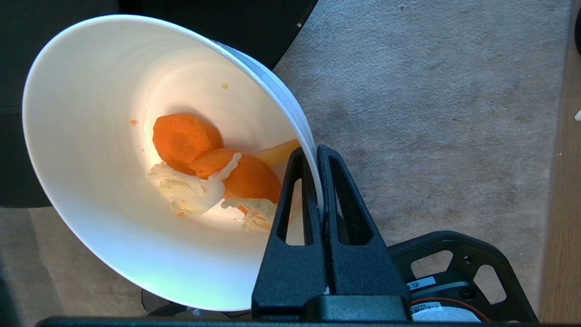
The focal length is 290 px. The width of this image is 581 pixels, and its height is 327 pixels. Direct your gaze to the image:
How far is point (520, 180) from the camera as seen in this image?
699mm

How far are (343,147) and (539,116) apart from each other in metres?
0.424

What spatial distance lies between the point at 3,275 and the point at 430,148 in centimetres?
140.9

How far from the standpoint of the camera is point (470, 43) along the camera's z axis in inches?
23.94

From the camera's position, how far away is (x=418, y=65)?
0.635 metres

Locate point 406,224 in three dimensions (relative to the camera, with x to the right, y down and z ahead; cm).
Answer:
(29.9, 15.4, 76.6)

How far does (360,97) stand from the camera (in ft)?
2.202

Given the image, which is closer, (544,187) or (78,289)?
(544,187)

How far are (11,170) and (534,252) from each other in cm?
106.6

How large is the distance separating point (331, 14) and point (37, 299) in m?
1.298

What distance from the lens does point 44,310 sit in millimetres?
1004

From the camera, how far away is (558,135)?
64.7 cm

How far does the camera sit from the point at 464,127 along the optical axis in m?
0.656

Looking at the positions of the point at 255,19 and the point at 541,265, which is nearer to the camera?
the point at 255,19

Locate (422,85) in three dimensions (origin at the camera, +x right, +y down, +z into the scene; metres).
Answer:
(0.286, -0.177, 0.644)

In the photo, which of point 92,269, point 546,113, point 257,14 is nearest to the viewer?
point 257,14

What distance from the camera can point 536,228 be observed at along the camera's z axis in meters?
0.728

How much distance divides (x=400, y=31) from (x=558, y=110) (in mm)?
376

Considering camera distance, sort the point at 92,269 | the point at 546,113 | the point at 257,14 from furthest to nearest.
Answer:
the point at 92,269 > the point at 546,113 > the point at 257,14

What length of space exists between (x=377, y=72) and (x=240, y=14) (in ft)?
1.481

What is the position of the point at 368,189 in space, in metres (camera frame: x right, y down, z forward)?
(0.195, 0.062, 0.754)

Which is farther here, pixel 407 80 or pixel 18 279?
pixel 18 279

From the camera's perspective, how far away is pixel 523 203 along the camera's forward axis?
0.715 m
